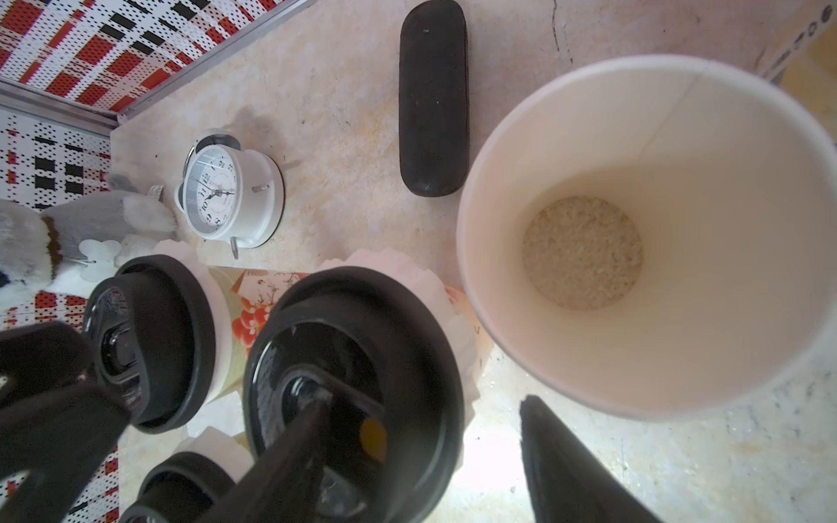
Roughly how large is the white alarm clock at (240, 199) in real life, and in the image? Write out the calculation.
True span ≈ 13.2 cm
Edge pixels: (184, 165), (278, 223)
Apparent span = √((278 − 184)² + (223 − 165)²) = 110 px
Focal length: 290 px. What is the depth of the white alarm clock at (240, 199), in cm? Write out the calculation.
Distance from the camera = focal length × true span ÷ apparent span = 290 × 13.2 ÷ 110 = 34.8 cm
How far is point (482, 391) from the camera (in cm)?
26.2
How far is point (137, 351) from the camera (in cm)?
13.8
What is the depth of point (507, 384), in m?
0.254
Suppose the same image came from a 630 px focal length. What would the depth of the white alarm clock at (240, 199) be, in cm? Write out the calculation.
Distance from the camera = focal length × true span ÷ apparent span = 630 × 13.2 ÷ 110 = 75.6 cm
